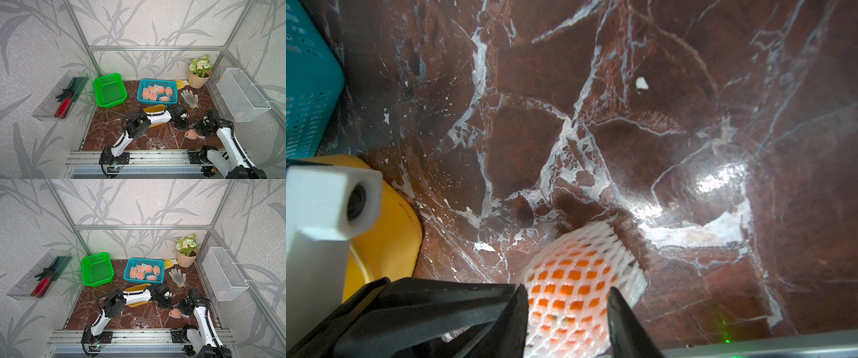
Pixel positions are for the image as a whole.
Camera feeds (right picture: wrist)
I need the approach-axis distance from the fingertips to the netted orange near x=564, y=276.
About 2.5 cm

